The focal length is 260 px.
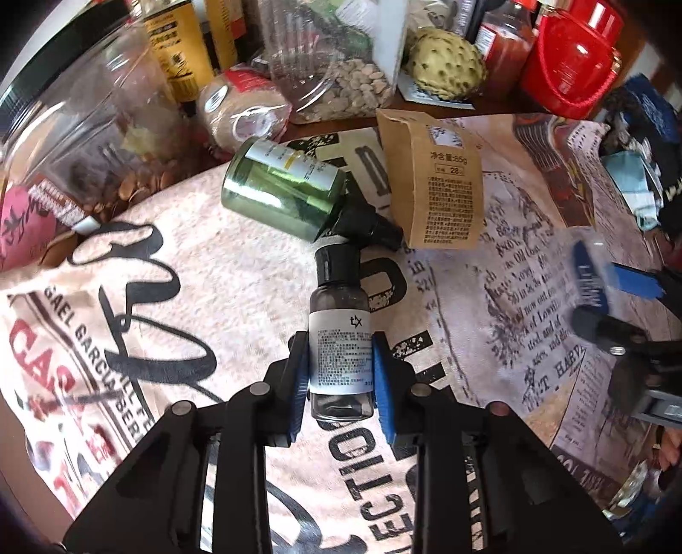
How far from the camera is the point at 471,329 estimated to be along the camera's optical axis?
4.79 inches

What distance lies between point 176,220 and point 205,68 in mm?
109

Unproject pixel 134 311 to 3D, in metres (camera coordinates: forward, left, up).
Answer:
(0.117, 0.121, -0.021)

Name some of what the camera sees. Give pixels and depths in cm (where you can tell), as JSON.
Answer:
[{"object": "green glass bottle", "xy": [284, 188]}, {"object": "brown paper pouch", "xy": [439, 183], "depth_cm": 11.7}, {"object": "red sauce jar", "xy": [503, 47]}, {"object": "green custard apple", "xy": [448, 64], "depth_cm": 14.9}, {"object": "small clear bottle", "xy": [340, 337]}, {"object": "red container", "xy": [571, 60]}]

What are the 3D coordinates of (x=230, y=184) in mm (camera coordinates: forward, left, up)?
(108, 51, 42)

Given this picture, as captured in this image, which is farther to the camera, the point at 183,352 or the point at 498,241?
the point at 498,241

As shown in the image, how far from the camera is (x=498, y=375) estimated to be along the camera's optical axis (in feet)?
0.375

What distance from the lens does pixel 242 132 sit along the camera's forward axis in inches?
4.80

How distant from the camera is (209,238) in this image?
0.132 m

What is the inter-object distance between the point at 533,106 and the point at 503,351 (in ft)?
0.890

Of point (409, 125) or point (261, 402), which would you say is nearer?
point (261, 402)

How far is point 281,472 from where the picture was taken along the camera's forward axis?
0.321 feet

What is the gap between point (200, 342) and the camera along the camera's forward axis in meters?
0.114

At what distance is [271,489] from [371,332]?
9.6cm

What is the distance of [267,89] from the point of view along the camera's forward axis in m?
0.115

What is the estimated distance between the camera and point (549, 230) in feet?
0.471

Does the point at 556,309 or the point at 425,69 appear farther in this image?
the point at 425,69

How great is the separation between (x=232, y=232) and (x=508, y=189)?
182 mm
